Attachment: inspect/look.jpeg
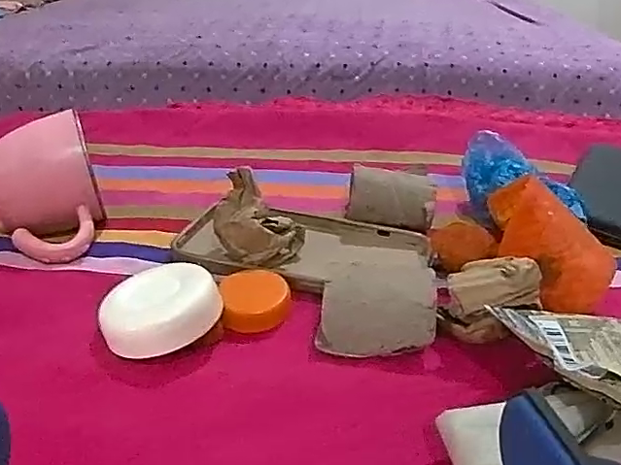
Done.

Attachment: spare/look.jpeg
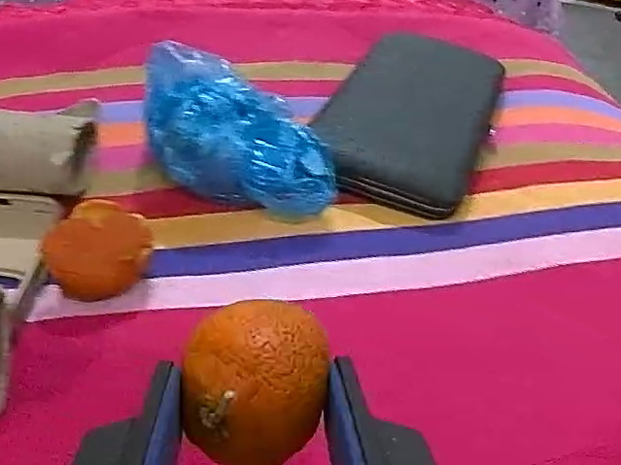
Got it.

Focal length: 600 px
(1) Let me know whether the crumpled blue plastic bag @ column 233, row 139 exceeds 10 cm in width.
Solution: No.
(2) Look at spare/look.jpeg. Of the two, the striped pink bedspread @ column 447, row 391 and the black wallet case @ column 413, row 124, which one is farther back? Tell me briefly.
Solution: The black wallet case is the farther one.
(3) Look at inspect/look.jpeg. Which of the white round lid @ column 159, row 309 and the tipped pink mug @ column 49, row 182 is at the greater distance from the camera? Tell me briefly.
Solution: The tipped pink mug, I'd say.
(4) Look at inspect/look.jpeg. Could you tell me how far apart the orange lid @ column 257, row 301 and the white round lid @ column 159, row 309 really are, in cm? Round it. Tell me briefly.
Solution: Estimated: 5 cm.
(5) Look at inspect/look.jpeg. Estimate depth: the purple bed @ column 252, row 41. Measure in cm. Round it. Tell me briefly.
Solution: Maybe 112 cm.
